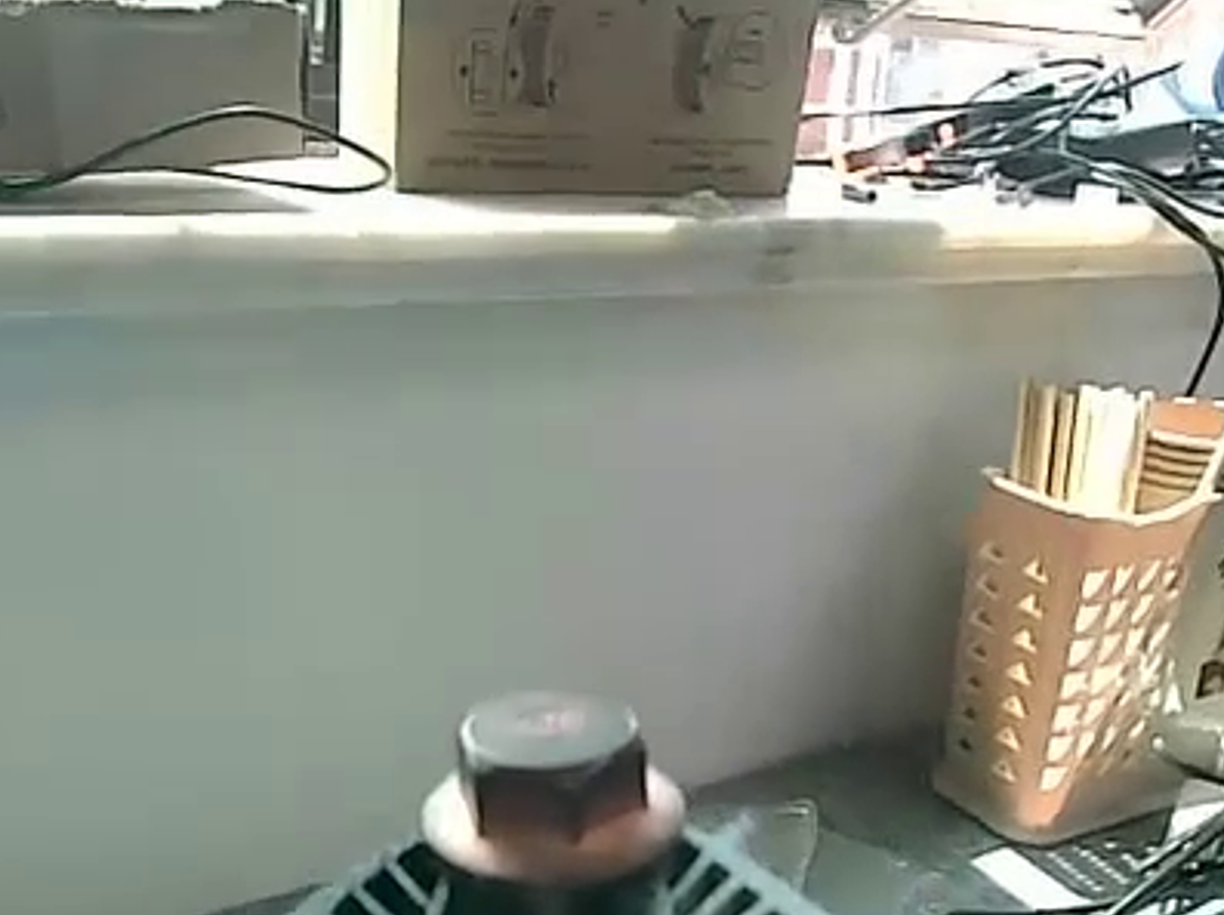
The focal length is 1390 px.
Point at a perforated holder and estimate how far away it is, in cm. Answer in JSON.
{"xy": [1074, 593], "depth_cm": 57.9}
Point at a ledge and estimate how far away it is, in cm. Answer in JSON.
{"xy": [115, 248], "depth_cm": 40.7}
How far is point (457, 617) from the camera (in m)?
0.56
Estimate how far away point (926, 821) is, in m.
0.64
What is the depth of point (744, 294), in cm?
57.2
